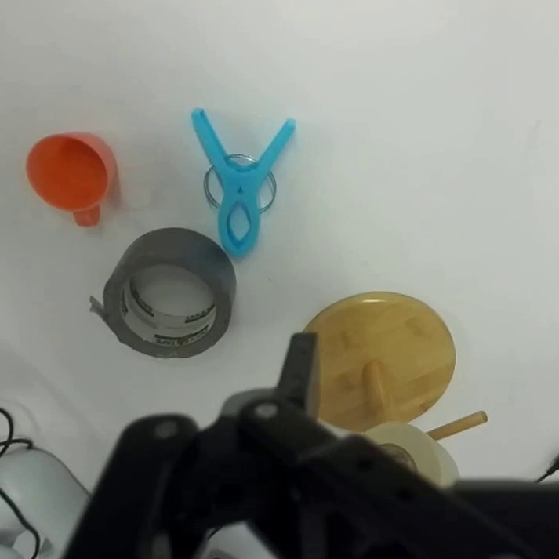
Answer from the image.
Does the tape seen at (160, 334) measure wider than 4 cm across? Reply YES or NO.
YES
